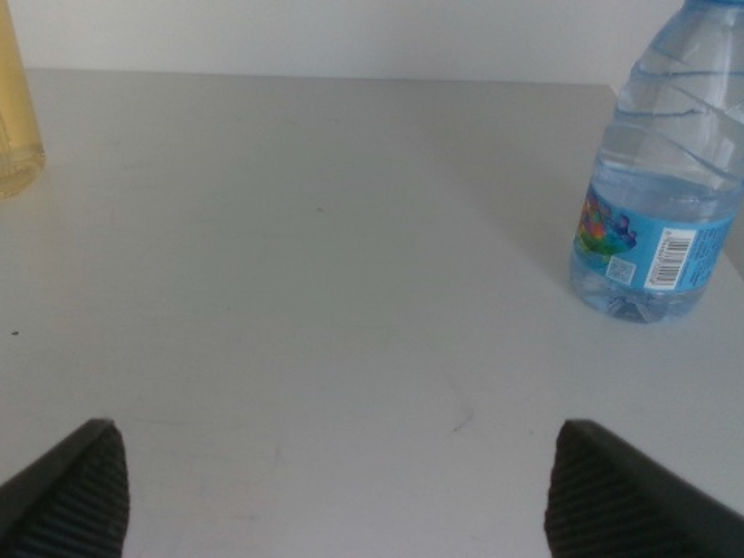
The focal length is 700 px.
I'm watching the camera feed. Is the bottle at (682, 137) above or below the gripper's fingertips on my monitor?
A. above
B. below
A
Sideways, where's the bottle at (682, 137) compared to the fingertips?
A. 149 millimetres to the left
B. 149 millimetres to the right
B
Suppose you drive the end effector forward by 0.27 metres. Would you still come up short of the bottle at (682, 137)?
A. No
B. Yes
A
